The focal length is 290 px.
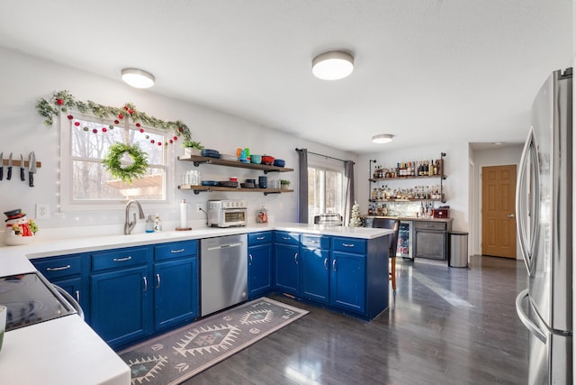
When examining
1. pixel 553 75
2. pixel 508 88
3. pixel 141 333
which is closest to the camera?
pixel 553 75

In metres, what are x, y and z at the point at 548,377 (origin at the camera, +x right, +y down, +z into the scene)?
(1.23, 0.87, 1.35)

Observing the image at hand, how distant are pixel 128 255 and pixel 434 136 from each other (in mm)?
5264

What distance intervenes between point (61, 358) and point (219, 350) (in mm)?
1941

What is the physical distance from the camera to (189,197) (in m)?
3.60

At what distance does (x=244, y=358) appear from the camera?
2297mm

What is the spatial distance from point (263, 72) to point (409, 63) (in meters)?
1.35

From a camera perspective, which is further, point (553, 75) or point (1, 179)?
point (1, 179)

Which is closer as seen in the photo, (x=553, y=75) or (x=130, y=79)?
(x=553, y=75)

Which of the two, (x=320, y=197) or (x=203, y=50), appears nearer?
(x=203, y=50)

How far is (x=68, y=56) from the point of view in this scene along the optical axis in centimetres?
248

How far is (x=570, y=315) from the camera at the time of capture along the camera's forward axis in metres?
1.27

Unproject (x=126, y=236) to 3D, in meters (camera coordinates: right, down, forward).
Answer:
(-1.56, 0.43, 2.76)

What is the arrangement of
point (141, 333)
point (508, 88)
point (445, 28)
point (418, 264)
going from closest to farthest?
point (445, 28) < point (141, 333) < point (508, 88) < point (418, 264)

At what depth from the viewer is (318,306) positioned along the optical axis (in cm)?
338

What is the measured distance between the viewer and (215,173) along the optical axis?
3910mm

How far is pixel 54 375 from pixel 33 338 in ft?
0.87

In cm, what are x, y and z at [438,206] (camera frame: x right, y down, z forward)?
(327, 31, 618)

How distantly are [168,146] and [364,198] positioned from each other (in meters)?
5.18

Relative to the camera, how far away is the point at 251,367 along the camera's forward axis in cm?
218

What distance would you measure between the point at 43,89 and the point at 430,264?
6346 millimetres

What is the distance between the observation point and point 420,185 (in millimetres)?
6453

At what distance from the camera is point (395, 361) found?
89.1 inches
